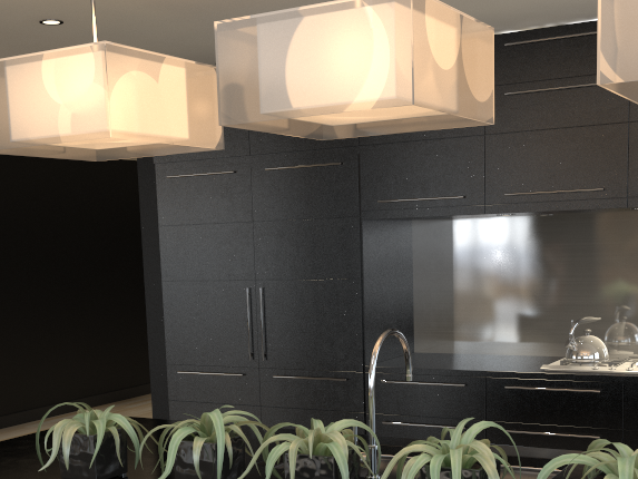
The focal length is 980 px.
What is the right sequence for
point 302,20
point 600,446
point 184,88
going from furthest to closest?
point 184,88 > point 302,20 > point 600,446

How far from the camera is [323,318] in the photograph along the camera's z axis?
18.6ft

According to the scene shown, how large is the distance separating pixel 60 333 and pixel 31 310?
1.58ft

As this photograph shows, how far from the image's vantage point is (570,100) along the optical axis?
4974mm

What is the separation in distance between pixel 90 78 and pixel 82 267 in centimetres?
825

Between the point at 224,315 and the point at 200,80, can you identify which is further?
the point at 224,315

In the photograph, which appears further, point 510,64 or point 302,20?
point 510,64

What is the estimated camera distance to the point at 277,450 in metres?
2.41

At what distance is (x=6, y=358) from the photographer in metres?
9.74

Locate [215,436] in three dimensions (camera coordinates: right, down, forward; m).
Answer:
(-0.28, 0.53, 2.63)

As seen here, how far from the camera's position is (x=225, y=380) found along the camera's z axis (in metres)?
6.01

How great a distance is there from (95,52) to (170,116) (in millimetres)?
312

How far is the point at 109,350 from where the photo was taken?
436 inches

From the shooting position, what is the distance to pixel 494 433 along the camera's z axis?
516 centimetres

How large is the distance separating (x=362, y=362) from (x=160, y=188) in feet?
5.64

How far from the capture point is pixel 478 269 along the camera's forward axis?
19.5ft

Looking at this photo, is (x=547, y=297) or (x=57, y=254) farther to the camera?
(x=57, y=254)

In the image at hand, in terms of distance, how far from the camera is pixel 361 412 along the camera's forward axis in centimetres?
556

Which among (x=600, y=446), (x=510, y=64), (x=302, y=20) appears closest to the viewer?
(x=600, y=446)

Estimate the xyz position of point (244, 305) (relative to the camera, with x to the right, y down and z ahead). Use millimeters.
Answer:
(-449, 397, 5931)

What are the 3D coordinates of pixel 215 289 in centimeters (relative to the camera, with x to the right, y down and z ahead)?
(-63, 30, 603)

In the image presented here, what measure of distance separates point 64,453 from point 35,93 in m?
1.03

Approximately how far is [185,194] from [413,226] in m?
1.41
